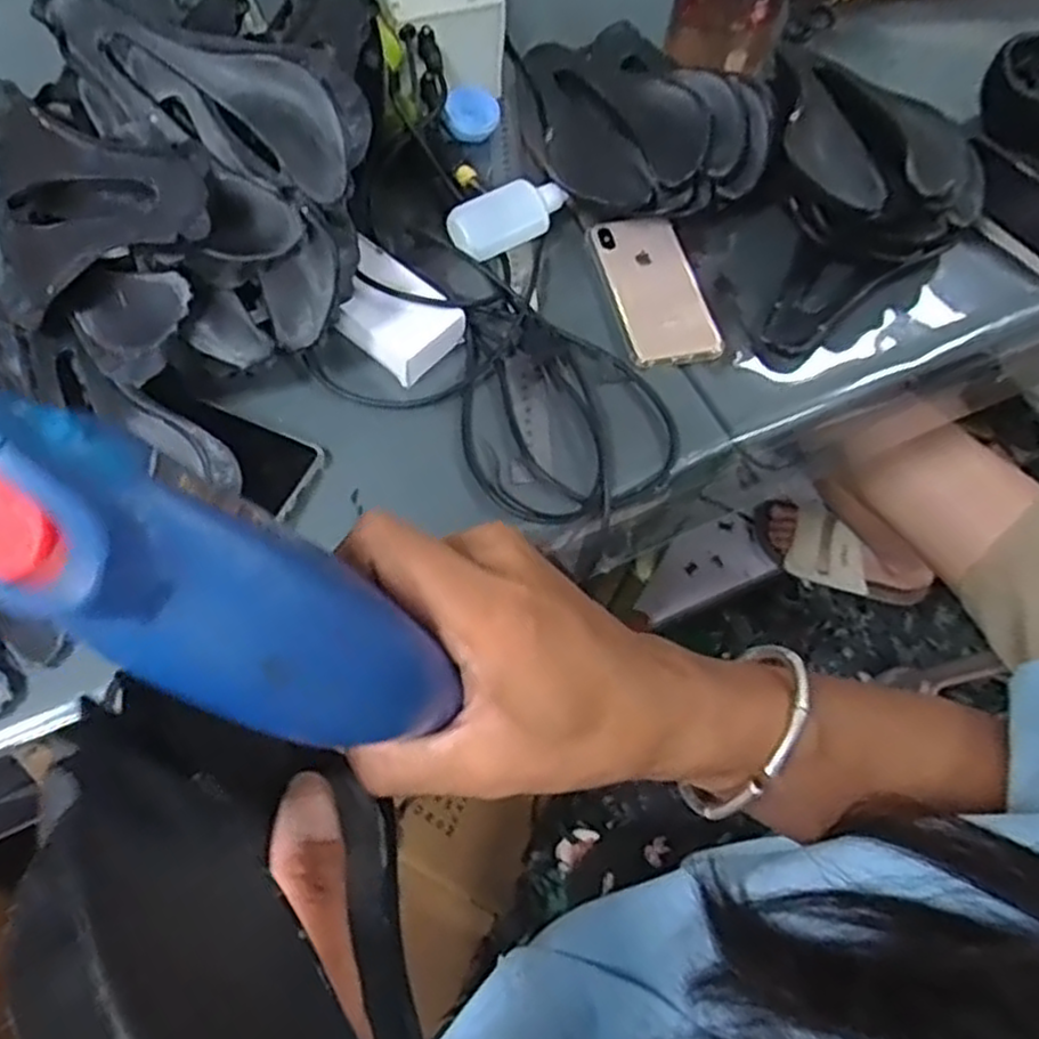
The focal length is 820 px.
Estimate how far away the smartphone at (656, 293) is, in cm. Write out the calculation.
Opposite edges: (628, 220), (684, 364)
Physical size across the view ≈ 11.9 cm
Size in pixels = √((684 − 628)² + (364 − 220)²) = 155 px
Depth = focal length × physical size / size in pixels = 820 × 11.9 / 155 = 63.0 cm
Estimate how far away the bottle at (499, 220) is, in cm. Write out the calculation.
Opposite edges: (451, 242), (567, 194)
Physical size across the view ≈ 9.9 cm
Size in pixels = √((567 − 451)² + (242 − 194)²) = 126 px
Depth = focal length × physical size / size in pixels = 820 × 9.9 / 126 = 64.4 cm
